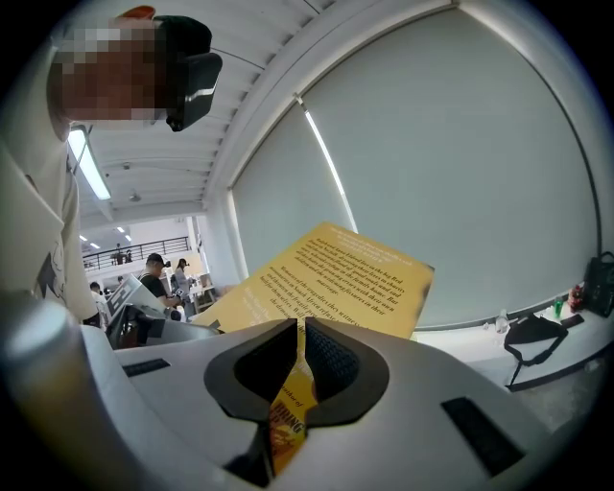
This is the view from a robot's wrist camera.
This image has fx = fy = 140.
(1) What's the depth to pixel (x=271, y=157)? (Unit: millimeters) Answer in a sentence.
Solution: In camera coordinates, pixel (x=271, y=157) has a depth of 1319 mm.
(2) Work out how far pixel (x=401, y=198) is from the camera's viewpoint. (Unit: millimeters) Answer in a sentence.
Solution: In this image, the depth of pixel (x=401, y=198) is roughly 703 mm.
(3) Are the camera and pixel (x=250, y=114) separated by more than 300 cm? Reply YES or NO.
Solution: NO
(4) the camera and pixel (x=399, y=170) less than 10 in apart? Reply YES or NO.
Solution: NO
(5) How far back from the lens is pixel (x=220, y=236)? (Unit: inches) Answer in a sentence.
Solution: Pixel (x=220, y=236) has a depth from the camera of 81.8 in.
